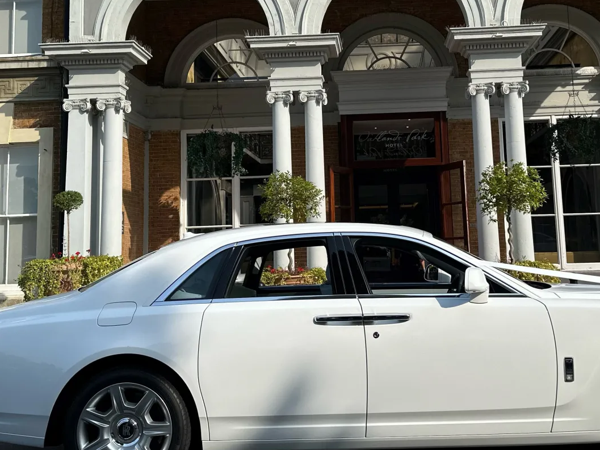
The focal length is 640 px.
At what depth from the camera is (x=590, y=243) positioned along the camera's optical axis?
45.5 feet

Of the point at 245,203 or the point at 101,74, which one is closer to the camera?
the point at 101,74

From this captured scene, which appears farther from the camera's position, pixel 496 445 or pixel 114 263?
pixel 114 263

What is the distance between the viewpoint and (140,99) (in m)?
14.5

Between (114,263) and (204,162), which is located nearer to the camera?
(114,263)

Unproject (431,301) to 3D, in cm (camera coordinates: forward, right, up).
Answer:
(373, 79, -46)

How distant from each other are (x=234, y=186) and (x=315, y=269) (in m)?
6.06

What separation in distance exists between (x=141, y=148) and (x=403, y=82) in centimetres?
606

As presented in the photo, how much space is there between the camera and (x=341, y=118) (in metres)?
14.2

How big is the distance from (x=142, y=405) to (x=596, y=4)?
46.6 feet

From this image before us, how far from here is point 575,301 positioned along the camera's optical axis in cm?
367

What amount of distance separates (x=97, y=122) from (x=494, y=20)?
24.6ft

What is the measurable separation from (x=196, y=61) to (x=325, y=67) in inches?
126

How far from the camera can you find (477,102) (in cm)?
1105

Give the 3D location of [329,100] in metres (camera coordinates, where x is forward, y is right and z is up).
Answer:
(14.35, 0.69, 2.80)

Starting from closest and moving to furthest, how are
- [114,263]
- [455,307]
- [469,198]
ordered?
[455,307] → [114,263] → [469,198]

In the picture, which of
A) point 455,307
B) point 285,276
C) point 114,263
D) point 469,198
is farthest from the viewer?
point 469,198

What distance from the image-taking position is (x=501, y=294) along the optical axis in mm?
3755

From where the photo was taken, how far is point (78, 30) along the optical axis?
39.4 feet

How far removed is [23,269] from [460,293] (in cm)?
973

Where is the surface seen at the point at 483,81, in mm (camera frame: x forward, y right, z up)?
(10994, 3229, 2513)

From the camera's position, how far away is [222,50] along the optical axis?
15358mm

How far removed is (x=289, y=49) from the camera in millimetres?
11370
